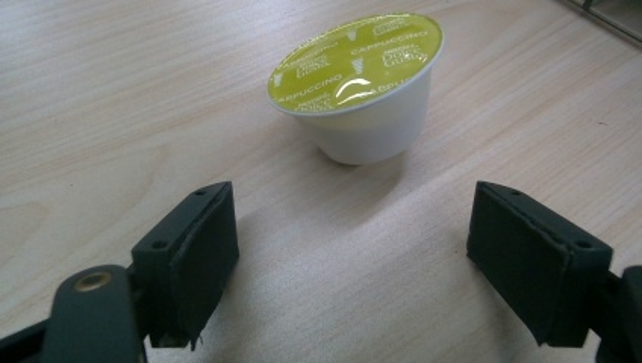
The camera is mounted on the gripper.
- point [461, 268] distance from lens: 10.3 cm.
